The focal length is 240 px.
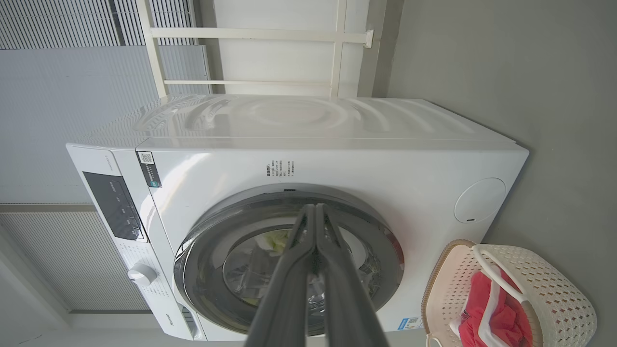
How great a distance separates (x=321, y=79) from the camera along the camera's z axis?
3.598 feet

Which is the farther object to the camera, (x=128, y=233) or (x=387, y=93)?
(x=387, y=93)

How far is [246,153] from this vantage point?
36.7 centimetres

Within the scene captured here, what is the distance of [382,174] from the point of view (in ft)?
1.310

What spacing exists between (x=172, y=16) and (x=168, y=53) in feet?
0.486

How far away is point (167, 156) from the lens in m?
0.357

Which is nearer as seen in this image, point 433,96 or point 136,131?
point 136,131

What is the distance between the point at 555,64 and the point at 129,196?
758 mm

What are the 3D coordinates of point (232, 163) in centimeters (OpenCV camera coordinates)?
(-12.0, -1.8, 37.4)

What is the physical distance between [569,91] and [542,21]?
144 mm

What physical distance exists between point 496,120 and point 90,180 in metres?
0.782

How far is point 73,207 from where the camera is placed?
1.266 meters

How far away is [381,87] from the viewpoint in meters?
1.038

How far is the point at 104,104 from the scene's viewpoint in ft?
3.388

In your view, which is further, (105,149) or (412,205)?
(412,205)

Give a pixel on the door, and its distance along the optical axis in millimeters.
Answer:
[203,250], 416 millimeters

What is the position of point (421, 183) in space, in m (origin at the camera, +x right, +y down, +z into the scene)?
(0.199, 0.016, 0.412)

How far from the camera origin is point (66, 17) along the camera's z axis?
0.868 meters
